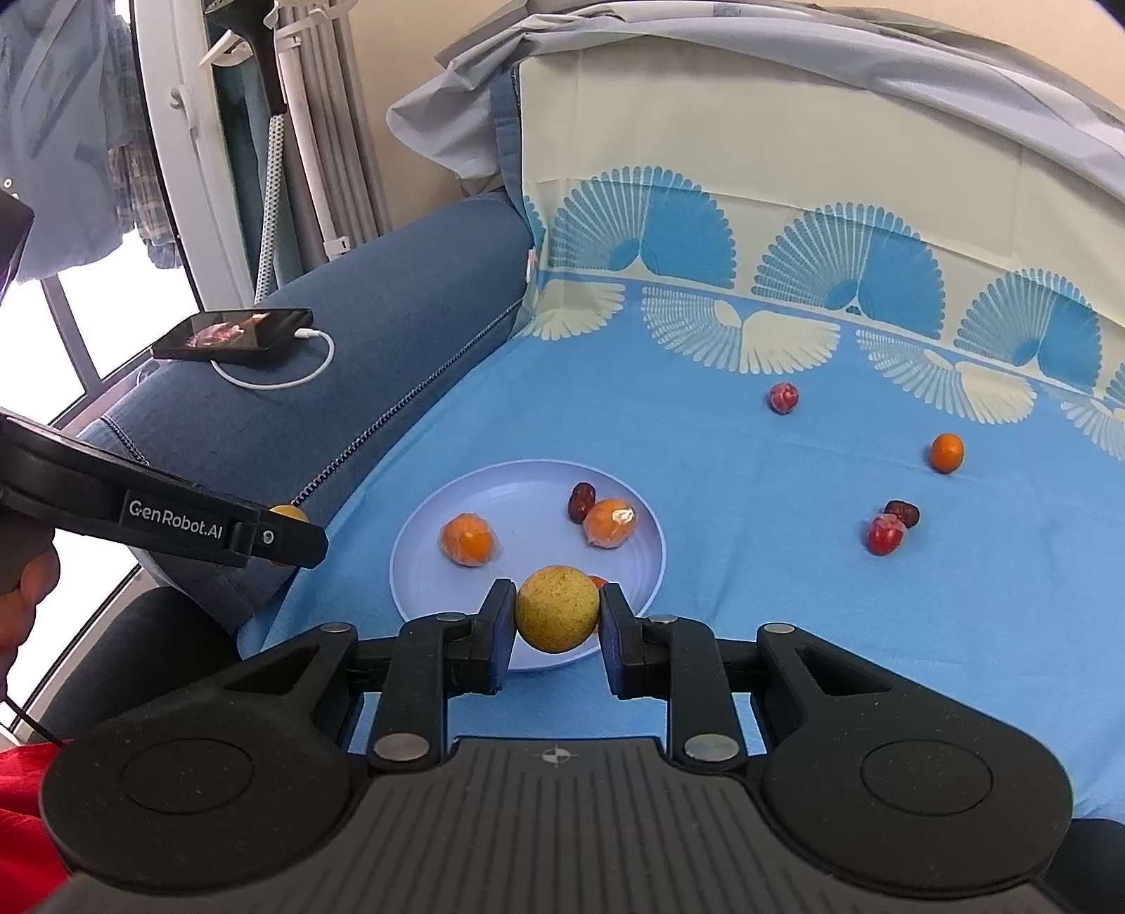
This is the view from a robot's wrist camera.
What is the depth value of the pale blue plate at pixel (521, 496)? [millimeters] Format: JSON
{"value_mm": 432}
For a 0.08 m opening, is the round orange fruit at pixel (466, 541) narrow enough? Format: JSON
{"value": true}
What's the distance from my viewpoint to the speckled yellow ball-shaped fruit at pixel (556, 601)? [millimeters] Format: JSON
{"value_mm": 125}
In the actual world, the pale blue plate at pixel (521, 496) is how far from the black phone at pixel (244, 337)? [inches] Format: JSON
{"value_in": 10.7}
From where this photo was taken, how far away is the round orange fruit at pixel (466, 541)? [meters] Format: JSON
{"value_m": 0.364}
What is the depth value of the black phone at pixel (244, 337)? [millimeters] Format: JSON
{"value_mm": 370}
